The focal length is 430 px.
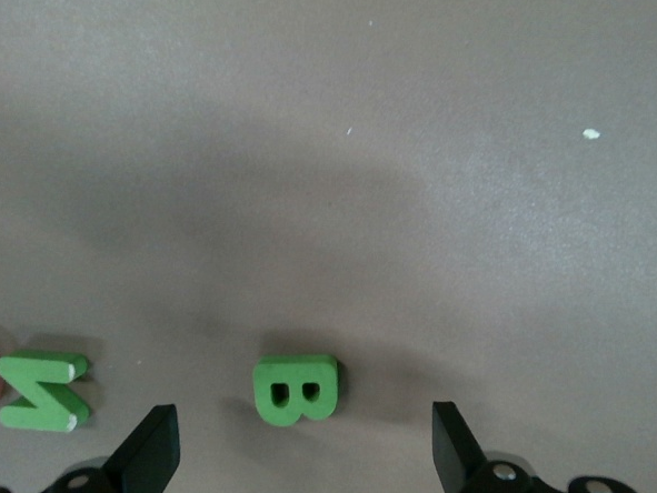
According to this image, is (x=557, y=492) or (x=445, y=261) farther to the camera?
(x=445, y=261)

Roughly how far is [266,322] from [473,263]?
0.078 m

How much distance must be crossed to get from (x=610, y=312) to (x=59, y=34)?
8.63 inches

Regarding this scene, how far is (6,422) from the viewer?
0.166m

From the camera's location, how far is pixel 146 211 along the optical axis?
0.159 metres

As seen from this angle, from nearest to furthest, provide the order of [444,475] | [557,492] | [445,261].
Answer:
[557,492], [444,475], [445,261]

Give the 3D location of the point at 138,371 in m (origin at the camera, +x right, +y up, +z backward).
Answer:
(-0.074, -0.049, -0.167)

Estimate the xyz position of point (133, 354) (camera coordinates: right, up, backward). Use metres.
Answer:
(-0.076, -0.042, -0.166)

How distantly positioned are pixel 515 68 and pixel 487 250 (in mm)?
62

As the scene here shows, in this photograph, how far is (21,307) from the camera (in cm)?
16.8

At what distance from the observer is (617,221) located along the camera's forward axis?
0.145 meters

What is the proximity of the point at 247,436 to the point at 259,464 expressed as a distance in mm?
12

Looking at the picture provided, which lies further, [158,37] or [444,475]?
[158,37]

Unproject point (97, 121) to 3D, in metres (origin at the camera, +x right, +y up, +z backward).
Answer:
(-0.084, 0.045, -0.157)

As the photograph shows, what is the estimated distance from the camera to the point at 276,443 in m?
0.166

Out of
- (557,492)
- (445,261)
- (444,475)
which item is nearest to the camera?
(557,492)

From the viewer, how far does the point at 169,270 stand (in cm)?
16.1

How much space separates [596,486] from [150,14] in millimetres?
191

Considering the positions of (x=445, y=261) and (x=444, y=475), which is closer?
(x=444, y=475)

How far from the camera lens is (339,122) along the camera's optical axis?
14.9 cm

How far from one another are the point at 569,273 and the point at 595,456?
7.0cm

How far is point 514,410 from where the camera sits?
0.156 metres

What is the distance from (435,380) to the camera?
0.515 ft
